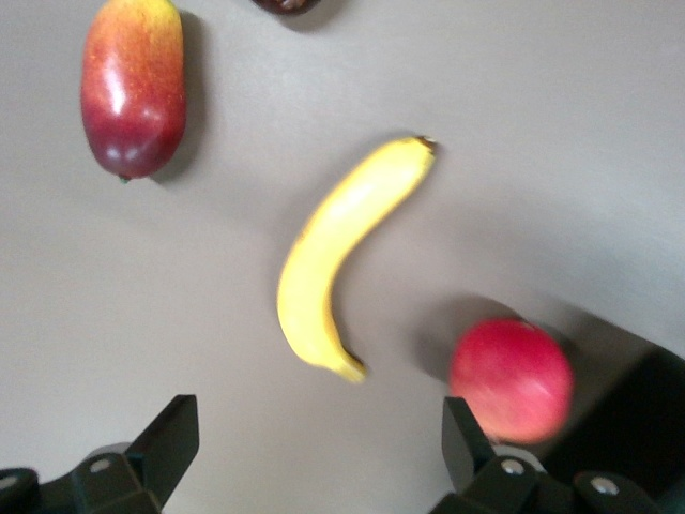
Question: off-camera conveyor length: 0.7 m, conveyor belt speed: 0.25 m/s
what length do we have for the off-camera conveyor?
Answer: 0.7 m

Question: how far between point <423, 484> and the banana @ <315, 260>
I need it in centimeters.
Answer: 22.8

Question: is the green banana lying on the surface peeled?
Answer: It's yellow, not green, and it's unpeeled.

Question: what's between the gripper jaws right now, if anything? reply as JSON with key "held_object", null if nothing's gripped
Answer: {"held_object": null}

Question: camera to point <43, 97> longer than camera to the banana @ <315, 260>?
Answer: yep

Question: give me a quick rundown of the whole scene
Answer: A plain grey surface with a yellow banana near the middle, a red and yellow mango-like fruit at upper left, and a round red fruit at lower right. Part of a dark brown object is cut off at the top edge. Two black gripper fingers show at the bottom corners, spread apart.

